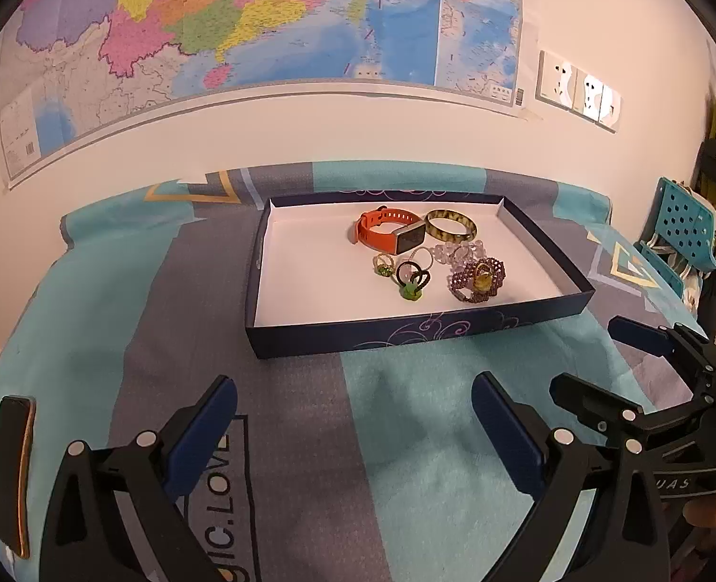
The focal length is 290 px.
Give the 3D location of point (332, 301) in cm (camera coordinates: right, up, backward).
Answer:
(-1.9, -0.8, -22.6)

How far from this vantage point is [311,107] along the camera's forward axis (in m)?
0.309

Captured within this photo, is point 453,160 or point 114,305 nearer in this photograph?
point 114,305

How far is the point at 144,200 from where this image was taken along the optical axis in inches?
12.23

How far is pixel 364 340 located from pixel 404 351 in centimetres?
3.1

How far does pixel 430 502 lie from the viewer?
121mm

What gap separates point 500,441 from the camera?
0.081 metres

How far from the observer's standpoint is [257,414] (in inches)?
6.14

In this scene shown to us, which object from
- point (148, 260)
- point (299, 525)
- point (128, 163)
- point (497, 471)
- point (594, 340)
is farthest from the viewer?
point (128, 163)

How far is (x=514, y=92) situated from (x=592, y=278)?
28.9 cm

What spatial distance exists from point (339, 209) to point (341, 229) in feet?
0.102

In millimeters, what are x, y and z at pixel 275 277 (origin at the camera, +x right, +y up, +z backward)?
(-70, 11, -243)

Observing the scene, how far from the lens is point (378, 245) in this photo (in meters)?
0.270

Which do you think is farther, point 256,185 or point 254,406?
point 256,185

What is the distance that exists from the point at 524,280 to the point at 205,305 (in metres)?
0.296

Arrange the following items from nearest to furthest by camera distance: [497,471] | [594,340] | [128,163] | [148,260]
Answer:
[497,471], [594,340], [148,260], [128,163]

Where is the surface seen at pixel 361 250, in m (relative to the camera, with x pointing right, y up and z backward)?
(0.004, 0.039, -0.276)

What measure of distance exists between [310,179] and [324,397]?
10.96 inches

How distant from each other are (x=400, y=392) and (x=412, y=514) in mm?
77

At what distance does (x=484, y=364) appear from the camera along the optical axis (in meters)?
0.189

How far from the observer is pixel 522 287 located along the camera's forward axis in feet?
0.823

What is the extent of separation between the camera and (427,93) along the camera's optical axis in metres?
0.314
